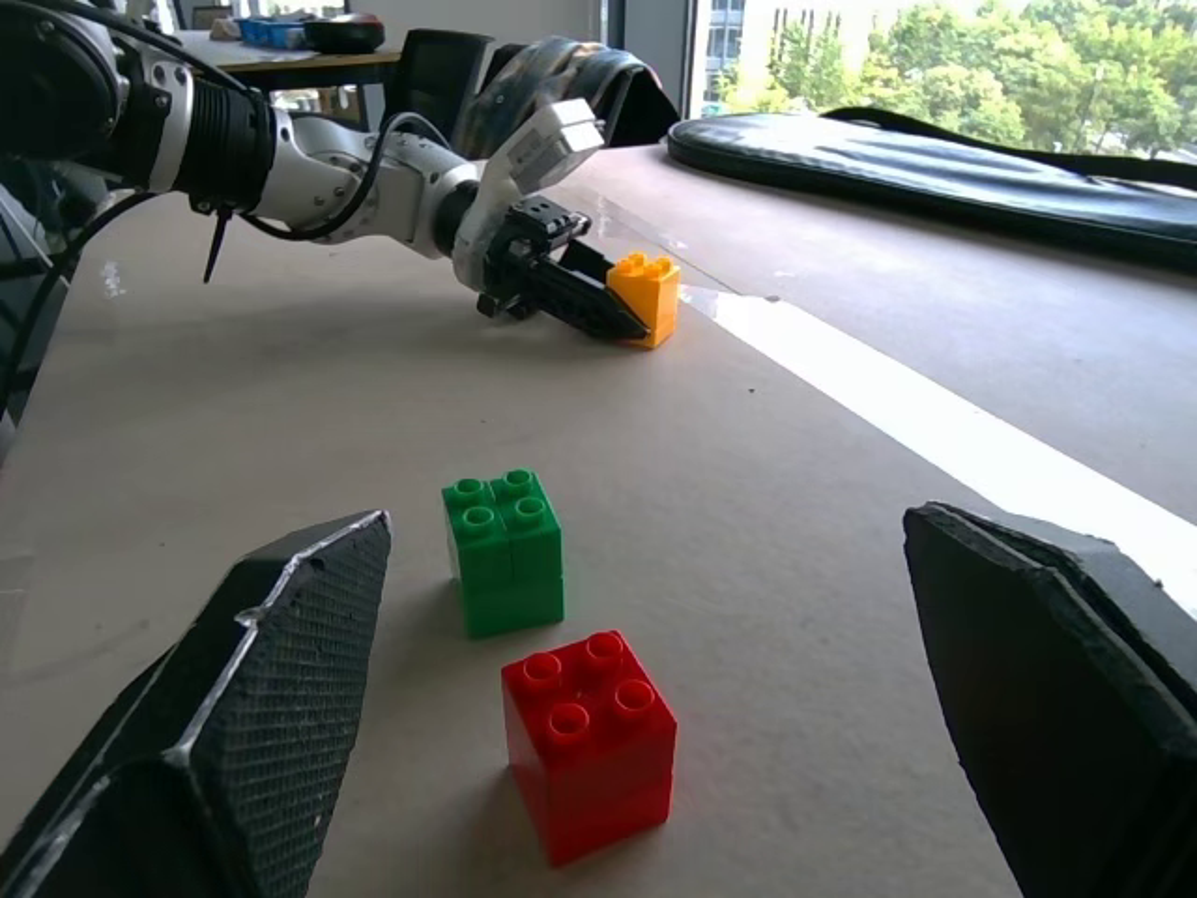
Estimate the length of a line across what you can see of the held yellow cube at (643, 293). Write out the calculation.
Actual size ≈ 5.1 cm
Edges: (643, 253), (643, 348)
Size in the image = 348 - 253 = 95 px
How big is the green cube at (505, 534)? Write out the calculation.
Actual size ≈ 4.7 cm
Edges: (495, 479), (522, 628)
Size in the image = √((522 - 495)² + (628 - 479)²) = 151 px
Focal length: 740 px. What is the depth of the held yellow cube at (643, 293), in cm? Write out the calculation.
Distance from the camera = focal length · actual size / size in the image = 740 · 5.1 / 95 = 39.7 cm
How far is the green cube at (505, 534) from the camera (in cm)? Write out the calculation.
Distance from the camera = focal length · actual size / size in the image = 740 · 4.7 / 151 = 23.0 cm
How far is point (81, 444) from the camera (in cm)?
31.9
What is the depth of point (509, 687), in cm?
16.9
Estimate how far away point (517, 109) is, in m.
1.029
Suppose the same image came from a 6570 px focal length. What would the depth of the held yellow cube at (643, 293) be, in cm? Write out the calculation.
Distance from the camera = focal length · actual size / size in the image = 6570 · 5.1 / 95 = 352.7 cm
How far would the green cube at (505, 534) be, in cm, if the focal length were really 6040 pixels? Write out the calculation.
Distance from the camera = focal length · actual size / size in the image = 6040 · 4.7 / 151 = 188.0 cm
